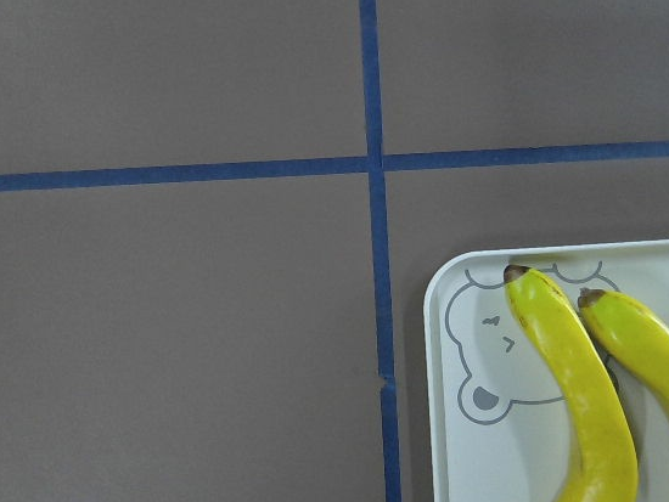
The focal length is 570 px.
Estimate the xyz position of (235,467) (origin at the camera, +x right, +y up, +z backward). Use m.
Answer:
(-0.062, -0.136, -0.354)

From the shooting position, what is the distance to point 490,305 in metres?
0.35

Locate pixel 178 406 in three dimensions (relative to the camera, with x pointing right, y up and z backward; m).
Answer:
(-0.097, -0.097, -0.352)

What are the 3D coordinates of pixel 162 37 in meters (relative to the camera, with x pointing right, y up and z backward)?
(-0.103, 0.128, -0.344)

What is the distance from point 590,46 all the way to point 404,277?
0.599ft

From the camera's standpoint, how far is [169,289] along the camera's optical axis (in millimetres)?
350

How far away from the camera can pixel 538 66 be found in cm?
34.8

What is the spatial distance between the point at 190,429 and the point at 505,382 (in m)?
0.20

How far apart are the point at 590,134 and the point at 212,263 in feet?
0.81

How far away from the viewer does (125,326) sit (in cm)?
35.0

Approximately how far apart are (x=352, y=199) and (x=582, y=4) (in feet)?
0.61

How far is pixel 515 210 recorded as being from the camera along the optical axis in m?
0.35

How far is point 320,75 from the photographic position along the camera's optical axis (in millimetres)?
346

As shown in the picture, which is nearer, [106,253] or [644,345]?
[644,345]

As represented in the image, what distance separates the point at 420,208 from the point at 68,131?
0.22 meters

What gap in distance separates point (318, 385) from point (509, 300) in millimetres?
128

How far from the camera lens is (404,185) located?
34.9 centimetres

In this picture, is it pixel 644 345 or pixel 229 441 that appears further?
pixel 229 441

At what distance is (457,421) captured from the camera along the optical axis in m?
0.35

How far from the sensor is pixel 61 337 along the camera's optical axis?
350 mm
